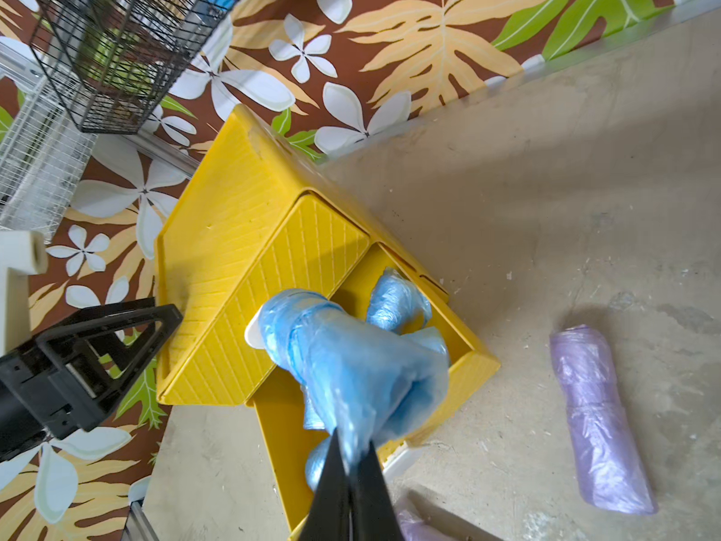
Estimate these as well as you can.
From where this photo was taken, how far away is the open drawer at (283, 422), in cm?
28.6 centimetres.

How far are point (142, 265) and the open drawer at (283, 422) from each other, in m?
0.613 metres.

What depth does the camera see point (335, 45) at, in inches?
16.2 inches.

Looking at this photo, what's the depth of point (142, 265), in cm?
68.9 centimetres.

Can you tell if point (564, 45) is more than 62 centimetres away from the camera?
No.

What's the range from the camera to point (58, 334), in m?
0.190 metres.

